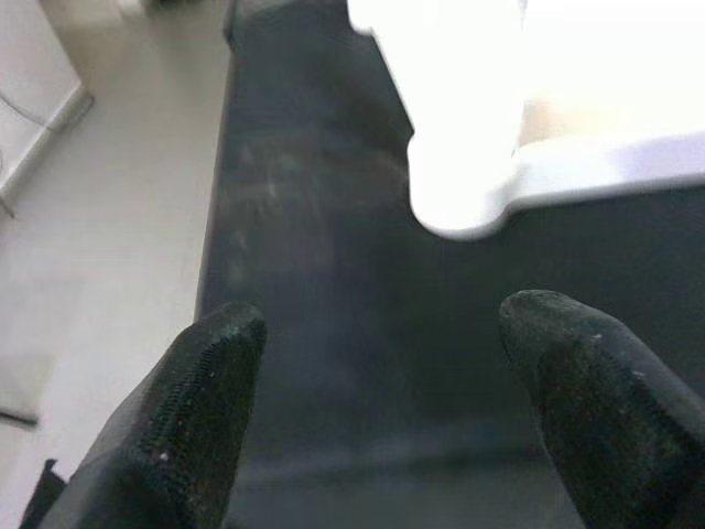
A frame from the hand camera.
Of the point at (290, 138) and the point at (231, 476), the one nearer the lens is the point at (231, 476).
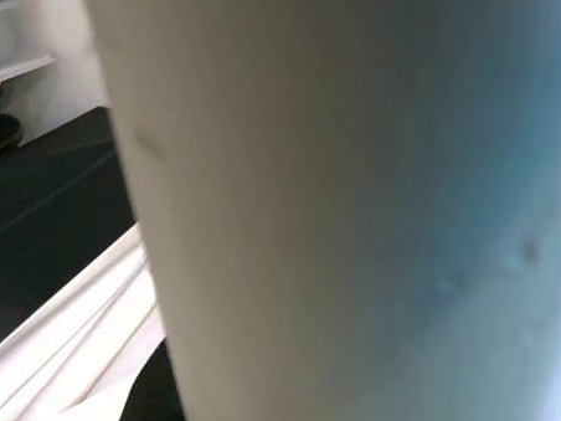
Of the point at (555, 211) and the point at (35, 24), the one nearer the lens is the point at (555, 211).
